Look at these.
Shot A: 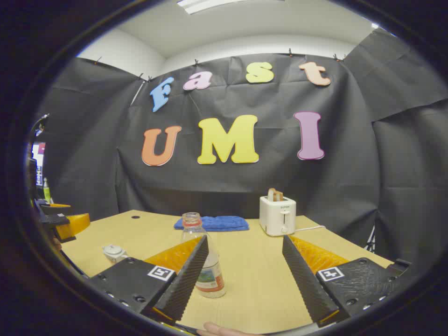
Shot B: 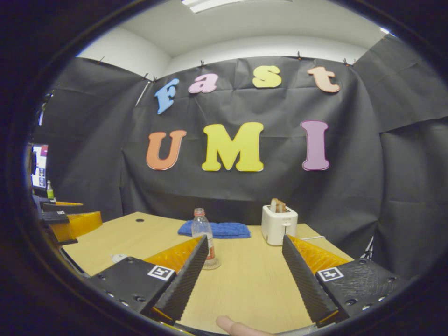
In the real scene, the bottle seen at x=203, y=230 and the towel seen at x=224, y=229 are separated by 33.3 centimeters, point to point.
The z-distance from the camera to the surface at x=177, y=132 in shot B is 100.0 centimeters.
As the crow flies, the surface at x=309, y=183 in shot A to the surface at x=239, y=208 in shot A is 40.5 centimeters.
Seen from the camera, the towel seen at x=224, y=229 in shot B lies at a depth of 68.8 centimeters.
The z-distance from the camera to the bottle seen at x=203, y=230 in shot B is 39.3 centimeters.
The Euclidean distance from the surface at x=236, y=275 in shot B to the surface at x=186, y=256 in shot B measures 38.3 centimeters.
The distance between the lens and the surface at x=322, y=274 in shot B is 5.1 centimeters.
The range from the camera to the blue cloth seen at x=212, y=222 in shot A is 65.3 centimeters.
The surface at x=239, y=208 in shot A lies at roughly 77.9 centimeters from the camera.
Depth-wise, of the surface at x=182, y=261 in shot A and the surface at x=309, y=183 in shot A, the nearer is the surface at x=182, y=261 in shot A.
